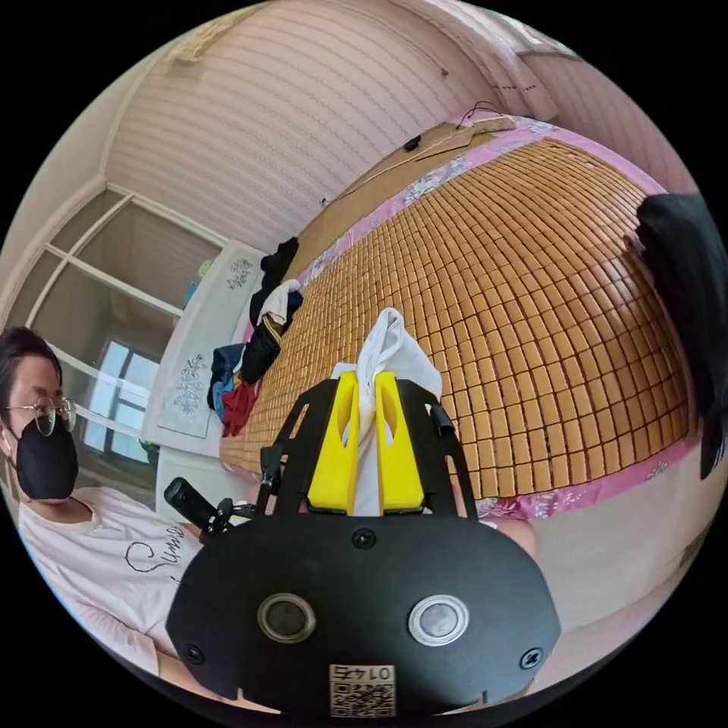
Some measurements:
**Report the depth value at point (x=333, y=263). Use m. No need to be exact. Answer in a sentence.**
The camera sees point (x=333, y=263) at a depth of 0.84 m.

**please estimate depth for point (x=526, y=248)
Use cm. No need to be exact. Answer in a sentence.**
Measured from the camera, point (x=526, y=248) is 29 cm away.

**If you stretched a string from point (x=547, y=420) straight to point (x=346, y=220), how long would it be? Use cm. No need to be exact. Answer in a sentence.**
The Euclidean distance from point (x=547, y=420) to point (x=346, y=220) measures 120 cm.

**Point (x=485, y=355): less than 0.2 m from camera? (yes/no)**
No

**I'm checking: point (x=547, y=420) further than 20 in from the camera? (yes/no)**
No

